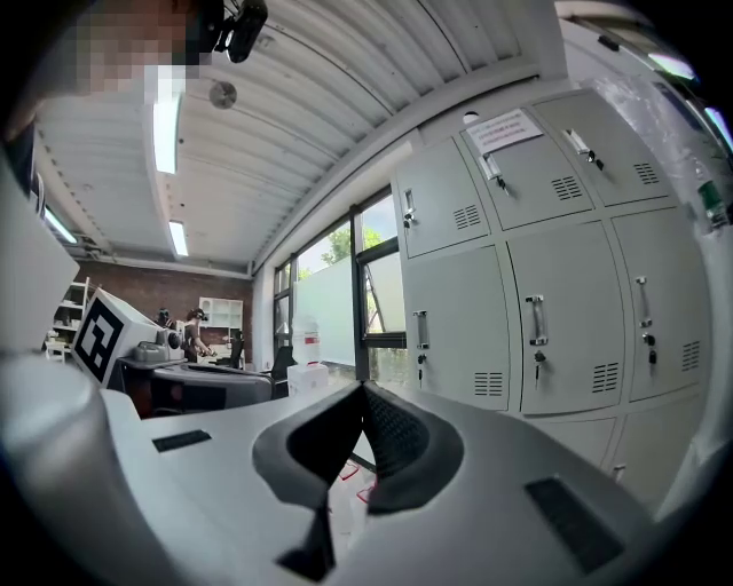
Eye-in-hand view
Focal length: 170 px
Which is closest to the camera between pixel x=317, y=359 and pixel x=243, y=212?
pixel x=317, y=359
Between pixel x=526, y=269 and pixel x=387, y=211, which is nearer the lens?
pixel x=526, y=269
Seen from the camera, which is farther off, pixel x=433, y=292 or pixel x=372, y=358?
pixel x=372, y=358
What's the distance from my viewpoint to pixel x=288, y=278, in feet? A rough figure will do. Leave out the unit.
10
